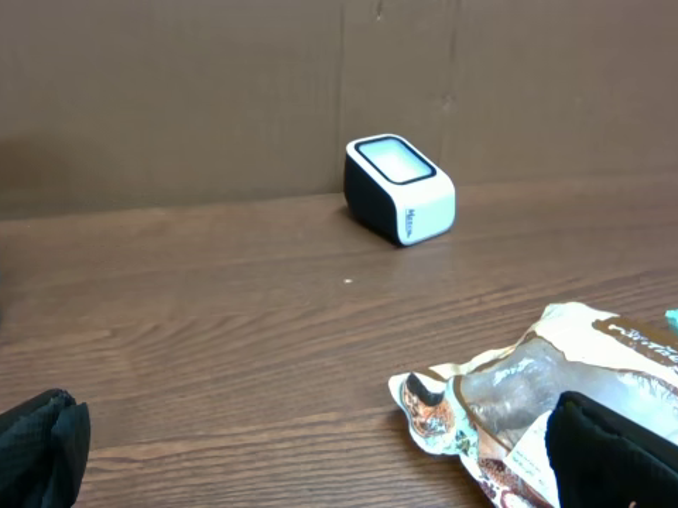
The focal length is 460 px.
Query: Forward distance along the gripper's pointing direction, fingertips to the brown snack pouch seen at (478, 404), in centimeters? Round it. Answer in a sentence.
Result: To be level with the brown snack pouch seen at (478, 404), the gripper must still advance 14 centimeters.
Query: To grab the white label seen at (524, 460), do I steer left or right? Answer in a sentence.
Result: The white label seen at (524, 460) is positioned to the gripper's right.
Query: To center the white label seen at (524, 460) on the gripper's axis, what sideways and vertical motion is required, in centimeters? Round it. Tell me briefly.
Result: It's 12 centimeters to the right and 13 centimeters down.
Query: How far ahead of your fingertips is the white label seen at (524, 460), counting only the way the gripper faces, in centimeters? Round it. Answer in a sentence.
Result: Moving straight along its axis, the tool tip reaches the level of the white label seen at (524, 460) after 10 centimeters.
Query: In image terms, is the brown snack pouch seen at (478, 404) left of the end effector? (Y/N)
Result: N.
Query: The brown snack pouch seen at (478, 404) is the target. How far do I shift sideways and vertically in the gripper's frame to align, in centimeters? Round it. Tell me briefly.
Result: Go 11 centimeters to the right and 13 centimeters down.
